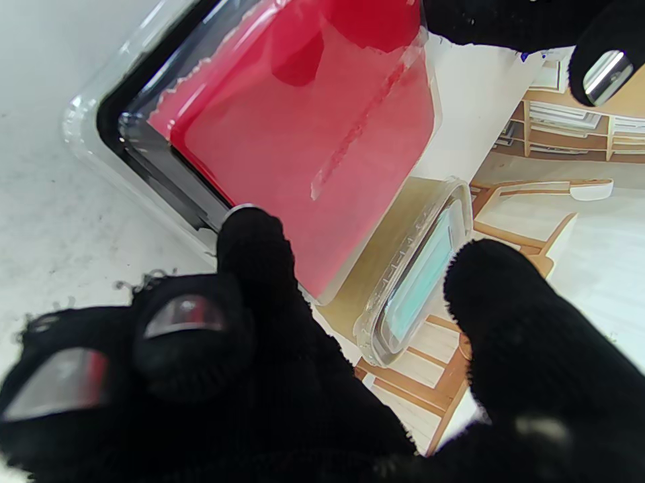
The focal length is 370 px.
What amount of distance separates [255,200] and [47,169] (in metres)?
0.076

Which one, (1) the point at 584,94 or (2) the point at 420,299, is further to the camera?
(2) the point at 420,299

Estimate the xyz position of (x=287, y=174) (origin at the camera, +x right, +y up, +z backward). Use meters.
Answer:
(-0.013, 0.026, -0.140)

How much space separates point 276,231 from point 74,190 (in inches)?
3.63

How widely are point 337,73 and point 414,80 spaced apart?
6.0cm

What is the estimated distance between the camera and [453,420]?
41.9 cm

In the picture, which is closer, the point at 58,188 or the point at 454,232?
the point at 58,188

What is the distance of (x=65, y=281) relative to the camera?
14.5 cm

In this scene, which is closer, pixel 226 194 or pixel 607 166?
pixel 226 194

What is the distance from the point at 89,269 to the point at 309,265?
0.317ft

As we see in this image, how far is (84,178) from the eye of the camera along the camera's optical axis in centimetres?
13.8

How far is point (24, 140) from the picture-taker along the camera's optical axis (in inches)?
4.71

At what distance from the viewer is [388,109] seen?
0.174 meters

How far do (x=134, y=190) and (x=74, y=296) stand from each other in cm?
5.2

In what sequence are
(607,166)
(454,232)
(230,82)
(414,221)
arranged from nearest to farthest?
(230,82) → (414,221) → (454,232) → (607,166)

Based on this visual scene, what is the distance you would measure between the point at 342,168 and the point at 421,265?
172 mm

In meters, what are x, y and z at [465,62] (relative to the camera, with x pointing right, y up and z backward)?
(0.146, 0.184, -0.385)

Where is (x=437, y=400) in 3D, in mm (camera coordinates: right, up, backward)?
(136, -189, -441)

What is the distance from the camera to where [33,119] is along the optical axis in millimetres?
120

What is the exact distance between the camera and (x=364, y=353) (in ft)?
0.958

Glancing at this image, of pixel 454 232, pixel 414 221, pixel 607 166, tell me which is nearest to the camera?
pixel 414 221

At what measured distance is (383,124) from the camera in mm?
177

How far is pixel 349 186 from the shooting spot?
0.565 ft
